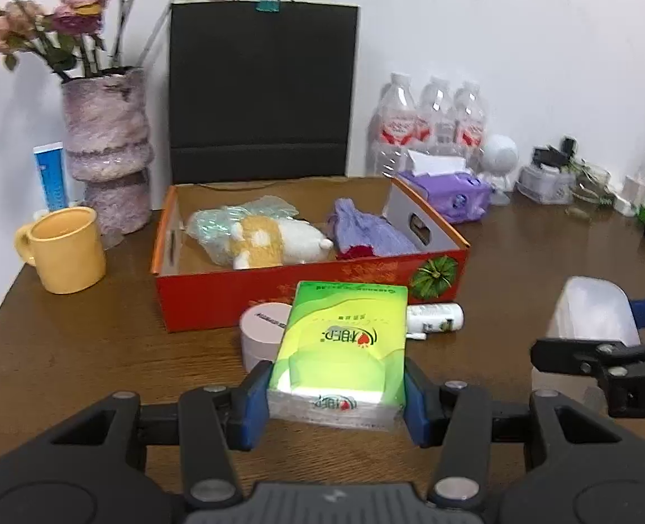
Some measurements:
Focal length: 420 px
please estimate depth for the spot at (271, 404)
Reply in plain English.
13 cm, roughly.
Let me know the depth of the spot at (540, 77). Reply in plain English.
Estimated at 72 cm.
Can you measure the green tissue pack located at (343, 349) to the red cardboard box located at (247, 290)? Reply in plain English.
About 26 cm, straight-line.
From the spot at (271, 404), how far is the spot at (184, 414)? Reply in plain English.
Just about 5 cm.
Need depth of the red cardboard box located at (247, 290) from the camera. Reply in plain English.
The depth is 39 cm.
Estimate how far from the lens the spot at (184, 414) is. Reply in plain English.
The depth is 9 cm.
